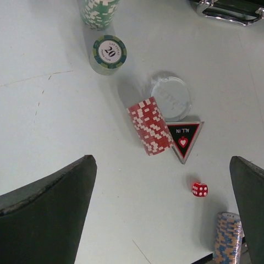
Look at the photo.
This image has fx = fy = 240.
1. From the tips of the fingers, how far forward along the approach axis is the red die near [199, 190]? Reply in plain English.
Ignoring sideways offset, the red die near [199, 190] is ahead of the fingertips along the gripper's pointing direction by 7.3 cm.
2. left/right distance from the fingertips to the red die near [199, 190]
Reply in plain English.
In the left-right direction, the red die near [199, 190] is displaced from the claw by 5.4 cm to the right.
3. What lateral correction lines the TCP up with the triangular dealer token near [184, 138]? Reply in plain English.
Measured left/right from the fingertips, the triangular dealer token near [184, 138] sits 3.2 cm to the right.
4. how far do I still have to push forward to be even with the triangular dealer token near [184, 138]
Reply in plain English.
Looking down the gripper's axis, the fingertips are behind the triangular dealer token near [184, 138] by 13.0 cm.
